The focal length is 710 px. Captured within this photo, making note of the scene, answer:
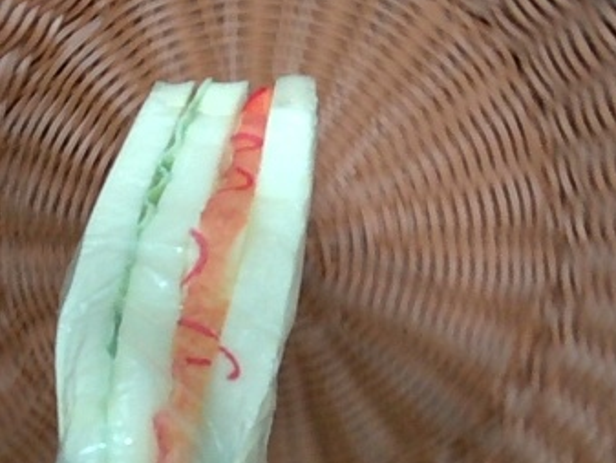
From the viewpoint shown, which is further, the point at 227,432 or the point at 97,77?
the point at 97,77

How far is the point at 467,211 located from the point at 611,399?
0.255 feet

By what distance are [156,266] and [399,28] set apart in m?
0.145

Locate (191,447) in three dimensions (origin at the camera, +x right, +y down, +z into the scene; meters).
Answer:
(-0.023, 0.042, 0.136)

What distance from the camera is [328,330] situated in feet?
0.895

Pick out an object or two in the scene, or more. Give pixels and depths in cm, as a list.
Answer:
- sandwich (194, 333): 14.8 cm
- basket (496, 260): 26.6 cm

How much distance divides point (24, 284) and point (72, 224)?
0.106 ft

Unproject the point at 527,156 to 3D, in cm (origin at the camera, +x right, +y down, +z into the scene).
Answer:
(7.7, -2.6, 26.6)

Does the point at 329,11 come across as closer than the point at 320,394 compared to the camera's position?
Yes

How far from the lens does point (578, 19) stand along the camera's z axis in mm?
233

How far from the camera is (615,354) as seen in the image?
249mm

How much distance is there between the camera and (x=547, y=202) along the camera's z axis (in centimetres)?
26.9

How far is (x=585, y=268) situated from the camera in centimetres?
26.1

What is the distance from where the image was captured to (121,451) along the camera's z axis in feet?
0.431

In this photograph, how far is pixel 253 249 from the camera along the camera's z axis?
16.2cm

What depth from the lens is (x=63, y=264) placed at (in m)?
0.267

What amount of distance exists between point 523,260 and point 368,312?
0.058 meters

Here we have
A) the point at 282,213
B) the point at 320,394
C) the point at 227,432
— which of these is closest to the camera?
the point at 227,432
